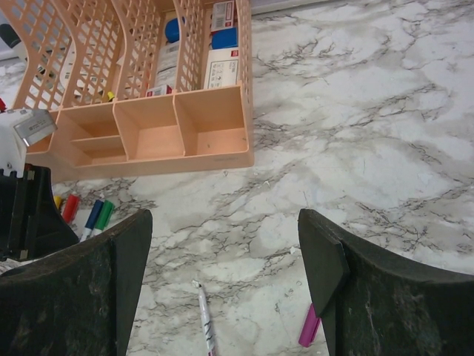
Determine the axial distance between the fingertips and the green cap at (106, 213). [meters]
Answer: Approximately 0.139 meters
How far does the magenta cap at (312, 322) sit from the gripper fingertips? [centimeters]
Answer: Approximately 21.8 centimeters
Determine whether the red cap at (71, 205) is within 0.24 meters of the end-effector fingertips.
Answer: Nope
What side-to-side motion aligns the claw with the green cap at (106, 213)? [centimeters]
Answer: Left 17.2 centimeters
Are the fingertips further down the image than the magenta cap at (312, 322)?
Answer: Nope
